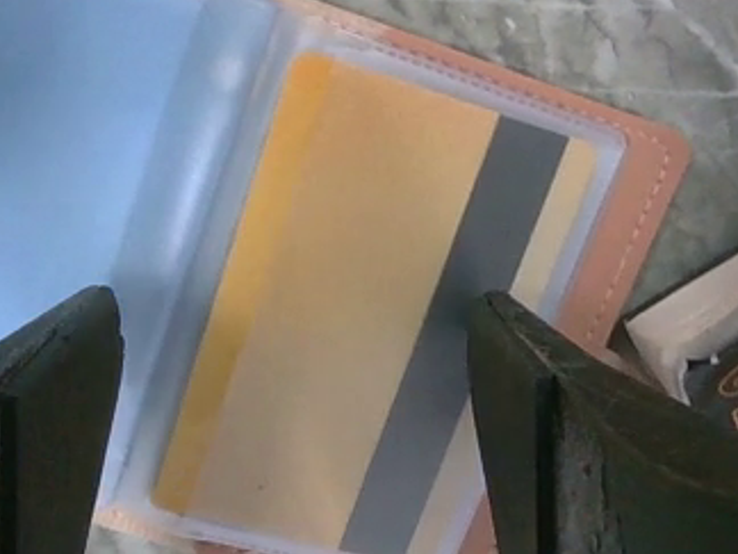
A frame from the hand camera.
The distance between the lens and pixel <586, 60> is 15.6 cm.
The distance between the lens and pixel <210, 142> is 15.0 cm.
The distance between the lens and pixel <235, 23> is 14.4 cm.
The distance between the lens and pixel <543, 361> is 10.8 cm.
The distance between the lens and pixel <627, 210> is 16.6 cm.
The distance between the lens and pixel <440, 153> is 15.7 cm.
